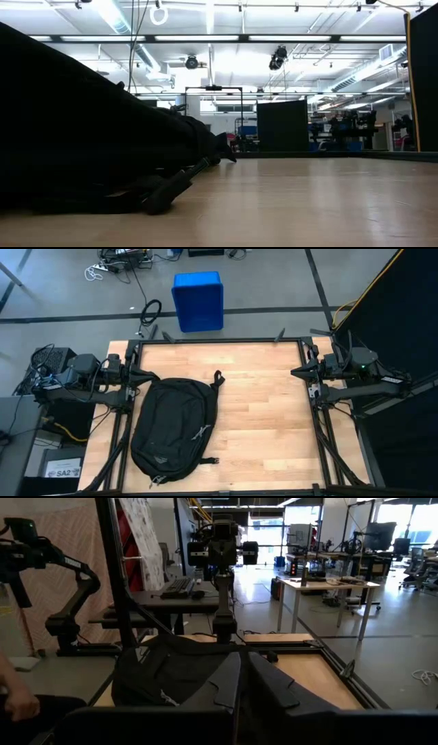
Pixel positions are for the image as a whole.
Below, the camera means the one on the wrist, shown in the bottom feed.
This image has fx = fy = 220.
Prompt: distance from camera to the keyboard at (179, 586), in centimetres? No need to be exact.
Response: 118

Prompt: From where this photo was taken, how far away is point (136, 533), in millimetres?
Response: 2176

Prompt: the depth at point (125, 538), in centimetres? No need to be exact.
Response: 212

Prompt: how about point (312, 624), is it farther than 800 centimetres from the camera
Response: Nope

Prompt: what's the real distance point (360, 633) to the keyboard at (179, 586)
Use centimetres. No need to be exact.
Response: 302

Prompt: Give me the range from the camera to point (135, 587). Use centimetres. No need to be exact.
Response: 210

